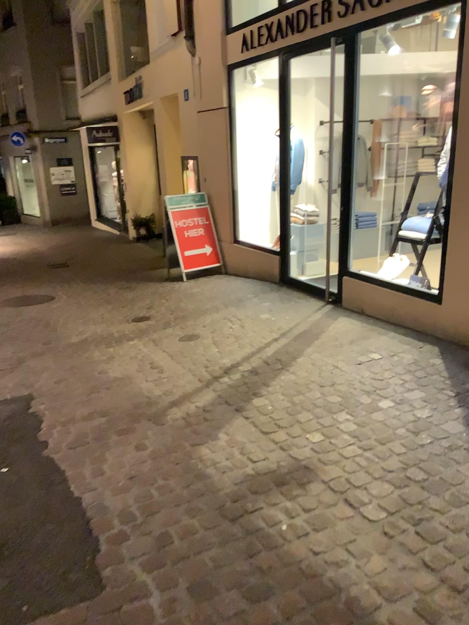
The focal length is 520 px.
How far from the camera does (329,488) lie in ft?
7.59

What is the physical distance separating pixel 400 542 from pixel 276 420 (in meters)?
1.13

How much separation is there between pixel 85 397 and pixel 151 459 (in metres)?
0.98

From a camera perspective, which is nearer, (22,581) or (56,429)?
(22,581)

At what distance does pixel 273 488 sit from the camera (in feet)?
7.68

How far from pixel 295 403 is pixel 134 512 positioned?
1.30 m

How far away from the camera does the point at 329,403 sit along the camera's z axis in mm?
3154

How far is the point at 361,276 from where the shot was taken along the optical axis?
494 centimetres

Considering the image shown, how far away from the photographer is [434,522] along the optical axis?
2.04 metres

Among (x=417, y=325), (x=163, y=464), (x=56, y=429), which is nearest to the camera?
(x=163, y=464)

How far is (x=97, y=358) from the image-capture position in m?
4.19

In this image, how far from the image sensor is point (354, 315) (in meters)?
4.86

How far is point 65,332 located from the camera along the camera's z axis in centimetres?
497

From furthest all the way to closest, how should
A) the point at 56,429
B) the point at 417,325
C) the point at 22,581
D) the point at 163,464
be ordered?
the point at 417,325
the point at 56,429
the point at 163,464
the point at 22,581

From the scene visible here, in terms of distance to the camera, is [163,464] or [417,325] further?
[417,325]

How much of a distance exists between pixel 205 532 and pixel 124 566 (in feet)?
1.10

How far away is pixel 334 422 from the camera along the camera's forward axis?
2.91m

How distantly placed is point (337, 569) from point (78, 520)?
1077 mm

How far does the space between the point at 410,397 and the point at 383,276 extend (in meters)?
1.86

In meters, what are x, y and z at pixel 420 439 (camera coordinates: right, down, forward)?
(0.96, 0.69, 2.67)

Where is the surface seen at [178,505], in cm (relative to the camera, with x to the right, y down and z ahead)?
(-24, 87, 225)

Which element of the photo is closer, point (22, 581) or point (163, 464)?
point (22, 581)

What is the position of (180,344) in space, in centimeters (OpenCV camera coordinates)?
(-45, 33, 441)
